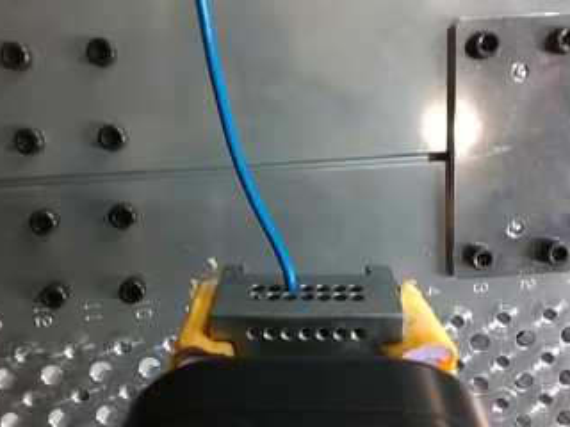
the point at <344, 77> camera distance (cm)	20.5
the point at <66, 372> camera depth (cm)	22.4
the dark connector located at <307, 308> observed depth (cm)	11.1
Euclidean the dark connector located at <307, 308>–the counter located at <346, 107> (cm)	11.5
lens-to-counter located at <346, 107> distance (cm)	20.7
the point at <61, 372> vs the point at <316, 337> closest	point at <316, 337>
